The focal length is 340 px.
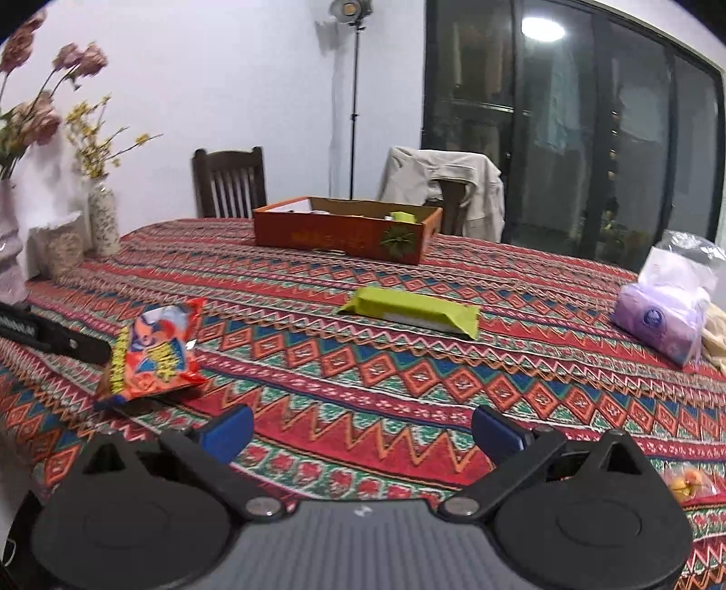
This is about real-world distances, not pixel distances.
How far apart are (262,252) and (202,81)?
839mm

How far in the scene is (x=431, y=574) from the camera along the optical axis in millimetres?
39

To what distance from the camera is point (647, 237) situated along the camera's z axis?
162.7cm

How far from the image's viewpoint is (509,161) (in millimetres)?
1733

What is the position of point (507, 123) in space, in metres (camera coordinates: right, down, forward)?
(0.888, -1.274, 1.679)

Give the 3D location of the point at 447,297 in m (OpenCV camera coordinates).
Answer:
(0.106, -0.039, 0.423)

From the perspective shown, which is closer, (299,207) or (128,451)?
(128,451)

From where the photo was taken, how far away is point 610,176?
5.129ft

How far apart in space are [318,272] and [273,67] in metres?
1.323

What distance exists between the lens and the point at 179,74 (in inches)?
28.62

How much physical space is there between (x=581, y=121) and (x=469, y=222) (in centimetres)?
127.3

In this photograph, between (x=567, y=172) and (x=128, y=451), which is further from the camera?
(x=567, y=172)

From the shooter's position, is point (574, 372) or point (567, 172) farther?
point (567, 172)

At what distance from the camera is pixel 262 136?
1243 mm

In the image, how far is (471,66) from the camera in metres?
1.560

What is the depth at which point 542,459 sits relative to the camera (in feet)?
0.233

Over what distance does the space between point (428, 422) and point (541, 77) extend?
89.90 inches
